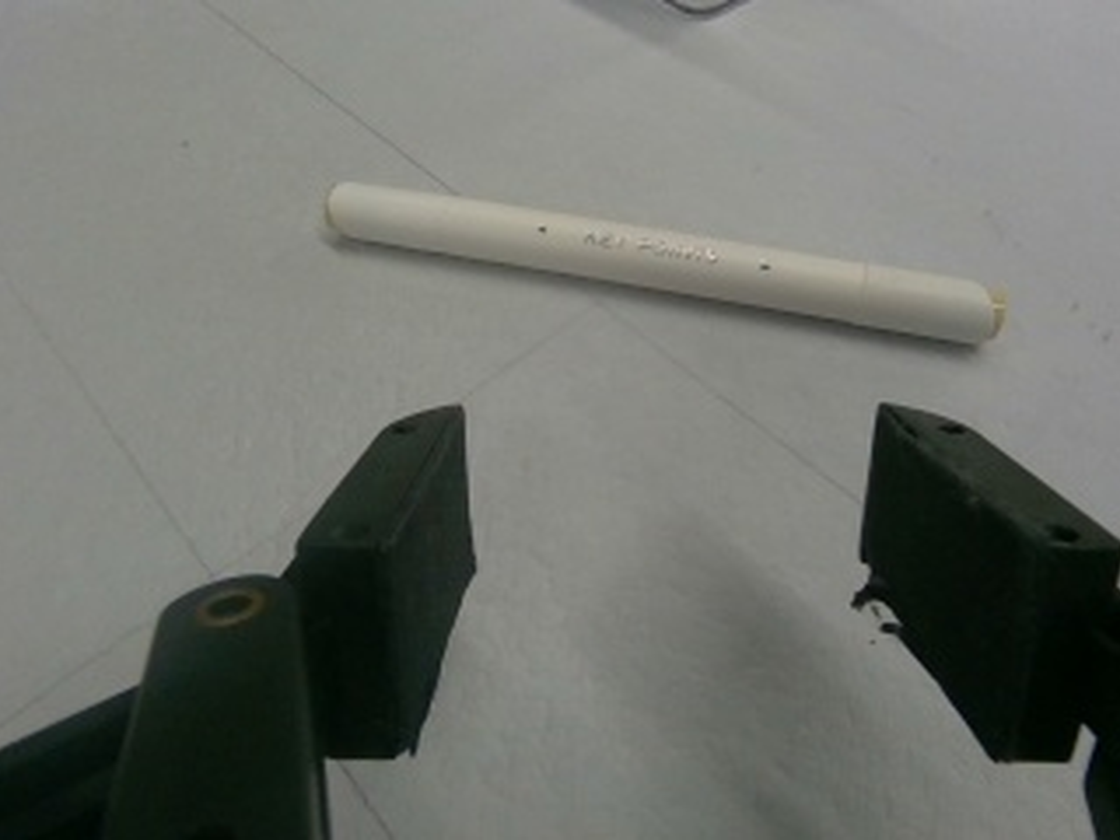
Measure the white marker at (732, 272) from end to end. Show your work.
Physical size ≈ 14.4 cm
Endpoints: (328, 203), (1001, 318)
Size in the image = √((1001 - 328)² + (318 - 203)²) = 683 px
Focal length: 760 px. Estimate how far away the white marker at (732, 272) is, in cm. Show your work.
Distance from the camera = focal length · physical size / size in the image = 760 · 14.4 / 683 = 16.0 cm
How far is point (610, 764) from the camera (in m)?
0.11
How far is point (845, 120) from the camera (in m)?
0.20
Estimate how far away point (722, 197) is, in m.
0.19
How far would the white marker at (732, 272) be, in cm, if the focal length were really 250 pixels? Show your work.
Distance from the camera = focal length · physical size / size in the image = 250 · 14.4 / 683 = 5.3 cm
